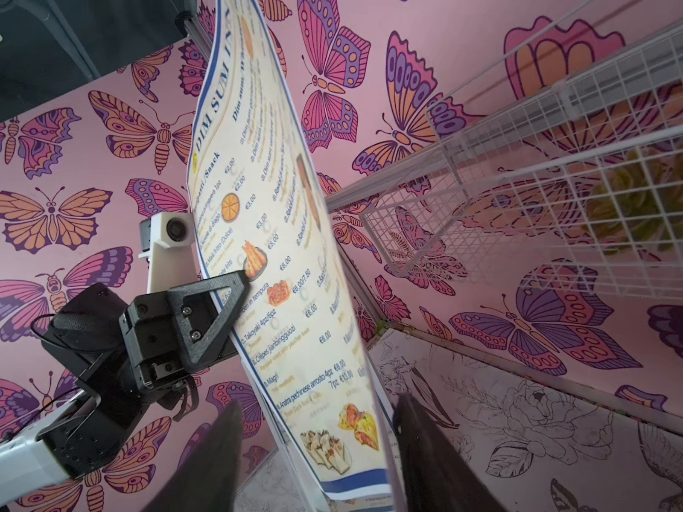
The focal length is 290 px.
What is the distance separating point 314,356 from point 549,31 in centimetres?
33.0

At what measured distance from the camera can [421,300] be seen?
71.1 cm

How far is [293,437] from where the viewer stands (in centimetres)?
19.4

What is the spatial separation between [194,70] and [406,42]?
0.622 meters

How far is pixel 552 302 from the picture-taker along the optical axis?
1.442 ft

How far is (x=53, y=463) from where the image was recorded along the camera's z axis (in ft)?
0.818

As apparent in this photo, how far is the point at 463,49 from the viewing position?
1.063ft

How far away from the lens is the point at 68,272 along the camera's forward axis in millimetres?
603

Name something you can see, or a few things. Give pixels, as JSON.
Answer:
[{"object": "narrow rack", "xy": [494, 177]}]

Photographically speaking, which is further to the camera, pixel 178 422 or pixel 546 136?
pixel 178 422

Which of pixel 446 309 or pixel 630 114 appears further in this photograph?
pixel 446 309

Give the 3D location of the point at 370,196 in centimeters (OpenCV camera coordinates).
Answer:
(5.8, -11.5, 60.4)

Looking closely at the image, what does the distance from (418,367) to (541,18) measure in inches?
23.59

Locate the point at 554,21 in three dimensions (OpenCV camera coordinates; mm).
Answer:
(181, -188, 258)

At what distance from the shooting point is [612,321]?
0.389 m

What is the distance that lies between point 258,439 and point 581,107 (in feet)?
2.957

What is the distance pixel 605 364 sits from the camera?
43.4 centimetres

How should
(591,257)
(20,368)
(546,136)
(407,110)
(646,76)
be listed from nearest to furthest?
(646,76)
(546,136)
(591,257)
(407,110)
(20,368)
